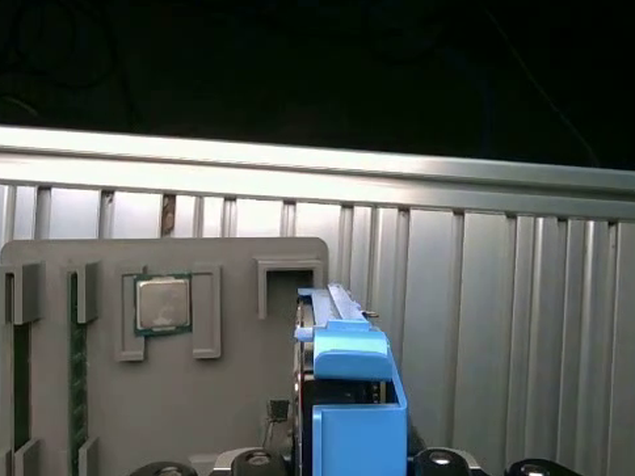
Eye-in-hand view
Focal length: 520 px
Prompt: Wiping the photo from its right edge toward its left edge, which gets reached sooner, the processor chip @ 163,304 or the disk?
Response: the disk

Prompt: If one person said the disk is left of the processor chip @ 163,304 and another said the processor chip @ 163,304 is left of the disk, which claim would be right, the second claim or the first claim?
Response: the second claim

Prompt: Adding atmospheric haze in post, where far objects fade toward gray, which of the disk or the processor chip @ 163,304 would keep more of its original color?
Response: the disk

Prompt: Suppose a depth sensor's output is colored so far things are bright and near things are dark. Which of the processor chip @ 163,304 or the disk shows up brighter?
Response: the processor chip

